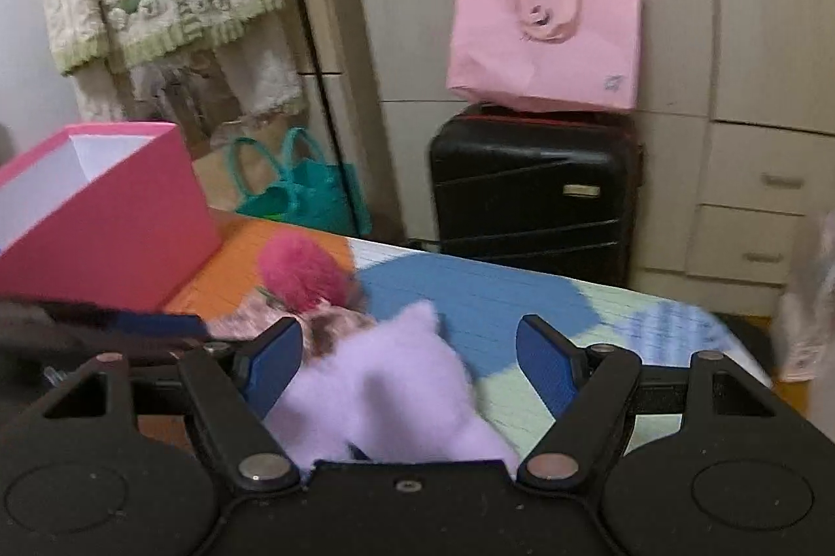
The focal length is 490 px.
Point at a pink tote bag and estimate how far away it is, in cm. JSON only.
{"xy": [547, 25], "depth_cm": 71.3}
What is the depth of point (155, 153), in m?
0.307
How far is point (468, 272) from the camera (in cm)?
31.1
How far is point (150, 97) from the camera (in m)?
1.391
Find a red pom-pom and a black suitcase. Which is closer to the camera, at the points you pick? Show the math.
Red pom-pom: at (301, 272), depth: about 25.1 cm
Black suitcase: at (540, 193), depth: about 75.5 cm
Depths: 25.1 < 75.5
Closer to the camera: red pom-pom
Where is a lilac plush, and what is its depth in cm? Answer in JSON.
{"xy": [391, 393], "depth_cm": 19.5}
